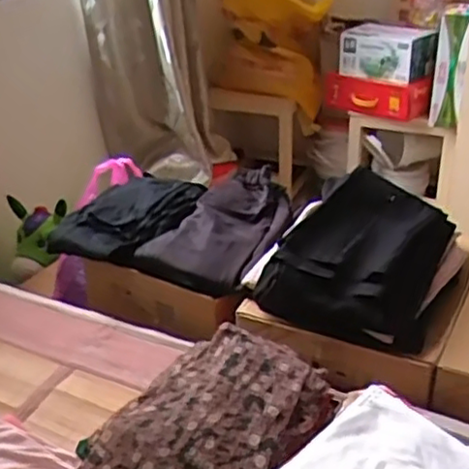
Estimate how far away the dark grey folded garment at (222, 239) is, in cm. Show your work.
Opposite edges: (145, 273), (269, 167)
True span ≈ 31.4 cm
Span in pixels = √((269 − 145)² + (273 − 167)²) = 163 px
Focal length ≈ 670 px
Distance from the camera = focal length × true span / span in pixels = 670 × 31.4 / 163 = 129.1 cm
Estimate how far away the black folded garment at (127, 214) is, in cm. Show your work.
Opposite edges: (48, 249), (206, 188)
True span ≈ 35.2 cm
Span in pixels = √((206 − 48)² + (249 − 188)²) = 169 px
Distance from the camera = focal length × true span / span in pixels = 670 × 35.2 / 169 = 139.6 cm
